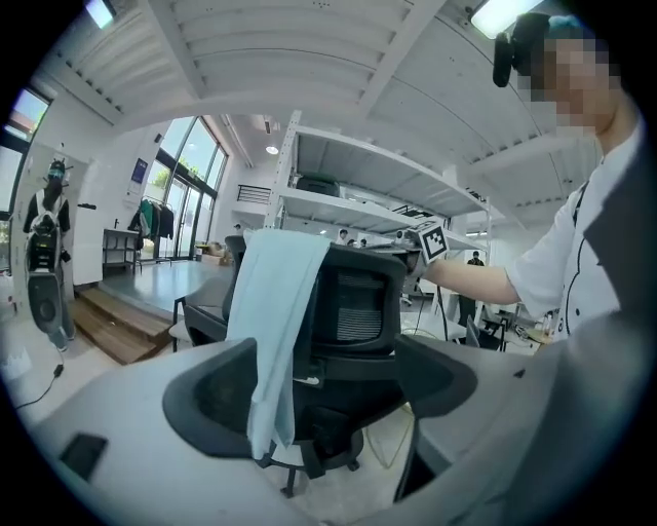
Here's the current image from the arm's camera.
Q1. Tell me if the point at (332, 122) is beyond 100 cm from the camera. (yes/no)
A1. Yes

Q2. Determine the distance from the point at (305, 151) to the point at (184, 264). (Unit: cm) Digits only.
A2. 467.2

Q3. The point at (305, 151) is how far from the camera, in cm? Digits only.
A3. 98.9

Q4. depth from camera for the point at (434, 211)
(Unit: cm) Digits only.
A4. 161.6

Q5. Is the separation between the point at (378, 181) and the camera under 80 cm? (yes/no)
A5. No

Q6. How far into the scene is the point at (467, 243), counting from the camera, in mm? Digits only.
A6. 1068

